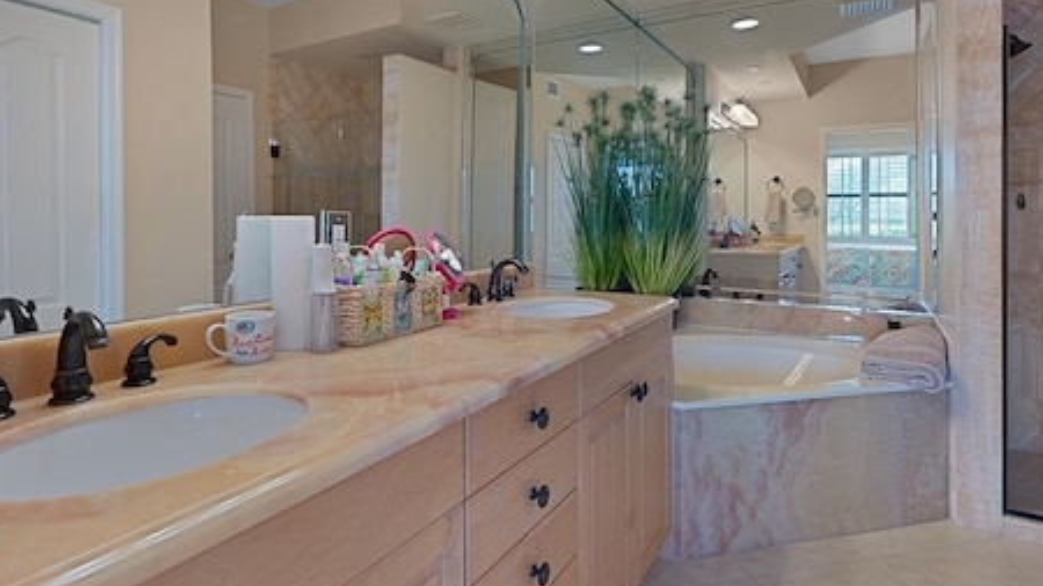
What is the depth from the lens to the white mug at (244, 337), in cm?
114.1
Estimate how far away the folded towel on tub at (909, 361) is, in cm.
239.8
